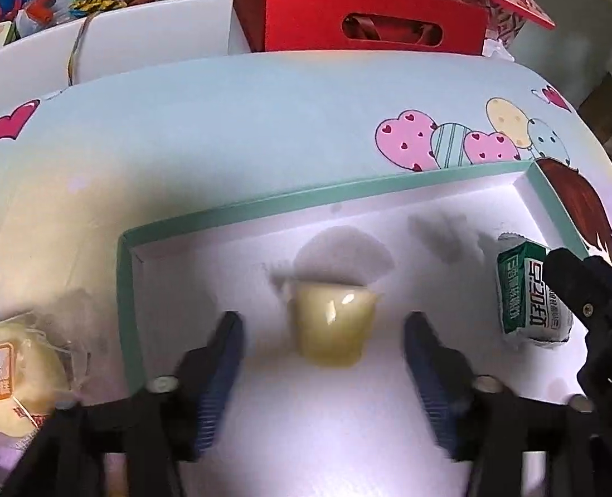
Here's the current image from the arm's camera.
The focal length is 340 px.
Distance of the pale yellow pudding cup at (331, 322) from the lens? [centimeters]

14.3 cm

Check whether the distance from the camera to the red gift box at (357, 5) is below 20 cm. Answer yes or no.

no

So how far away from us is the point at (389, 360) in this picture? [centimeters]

17.1 cm

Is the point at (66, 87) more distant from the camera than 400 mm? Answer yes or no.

no

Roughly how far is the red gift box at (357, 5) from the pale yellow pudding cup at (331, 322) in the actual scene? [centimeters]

34.8 cm

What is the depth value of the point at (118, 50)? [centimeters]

23.5 cm

